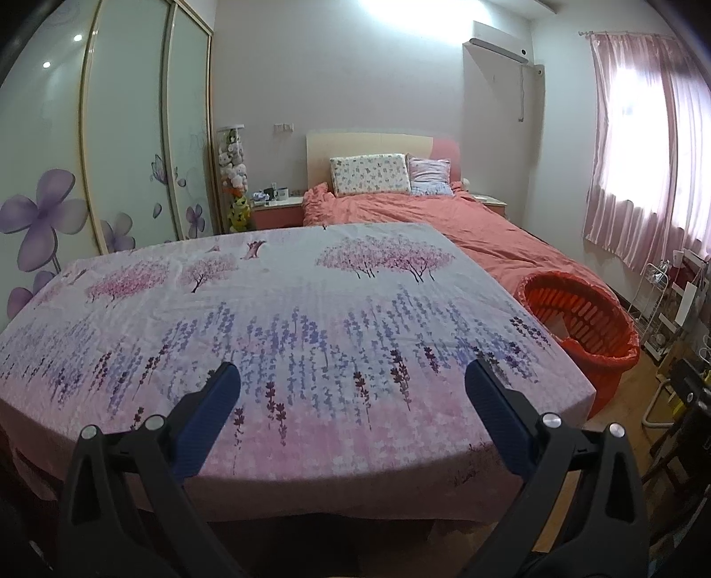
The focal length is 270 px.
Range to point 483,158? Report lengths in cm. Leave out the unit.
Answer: 243.3
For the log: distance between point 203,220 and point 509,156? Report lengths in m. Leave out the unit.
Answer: 3.155
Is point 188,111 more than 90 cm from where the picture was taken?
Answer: yes
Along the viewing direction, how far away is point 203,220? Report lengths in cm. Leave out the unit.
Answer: 191.2
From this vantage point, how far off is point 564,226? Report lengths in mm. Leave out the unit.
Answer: 2249
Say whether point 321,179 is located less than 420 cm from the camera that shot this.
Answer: yes
